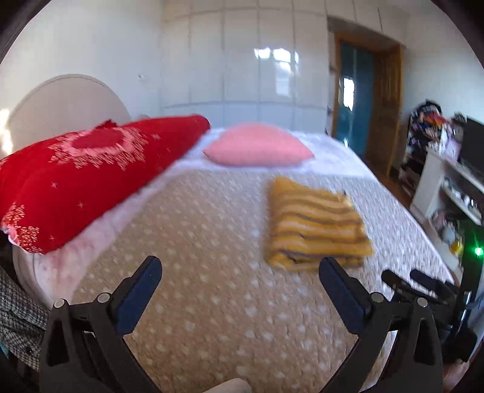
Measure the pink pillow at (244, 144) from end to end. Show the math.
Physical size: about 36.1 cm
Edges: (208, 144), (305, 144)
Size in pixels = 305 - 208 = 97 px
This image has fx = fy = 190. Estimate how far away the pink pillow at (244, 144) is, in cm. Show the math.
Distance = focal length * physical size / size in pixels = 190 * 36.1 / 97 = 70.7 cm
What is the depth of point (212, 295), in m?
0.27
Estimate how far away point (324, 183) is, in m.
0.61
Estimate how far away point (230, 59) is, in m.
1.67
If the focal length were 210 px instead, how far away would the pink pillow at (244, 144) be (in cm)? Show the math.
Distance = focal length * physical size / size in pixels = 210 * 36.1 / 97 = 78.2 cm
